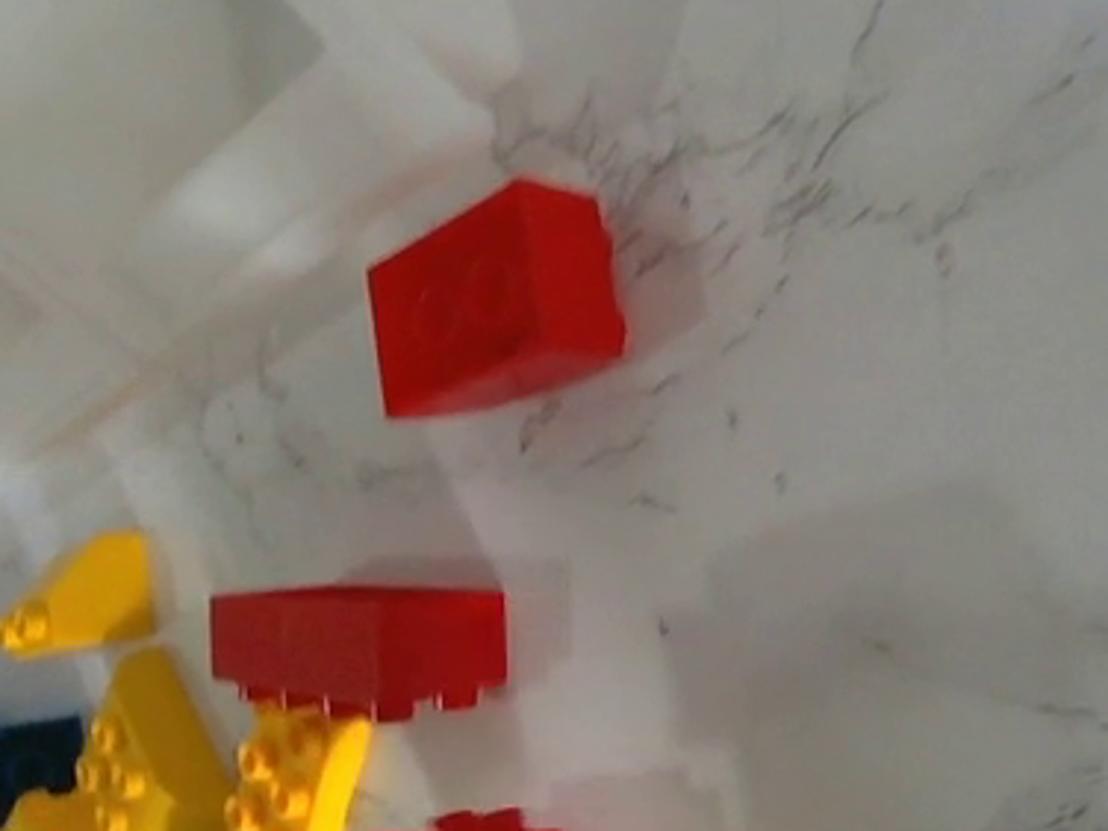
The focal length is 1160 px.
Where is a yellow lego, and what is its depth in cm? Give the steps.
Position in the image: (92, 599)
Edge pixels: (66, 558), (84, 648)
Apparent size = √((84 − 66)² + (648 − 558)²) = 92 px
Actual size ≈ 2.6 cm
Distance from the camera = focal length × actual size / apparent size = 1160 × 2.6 / 92 = 32.8 cm
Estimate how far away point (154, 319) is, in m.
0.263
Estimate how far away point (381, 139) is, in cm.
20.9
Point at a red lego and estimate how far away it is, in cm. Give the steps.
Position in the image: (493, 310)
Edge pixels: (477, 208), (511, 400)
Apparent size = √((511 − 477)² + (400 − 208)²) = 195 px
Actual size ≈ 3.5 cm
Distance from the camera = focal length × actual size / apparent size = 1160 × 3.5 / 195 = 20.8 cm
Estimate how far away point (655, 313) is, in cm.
21.2
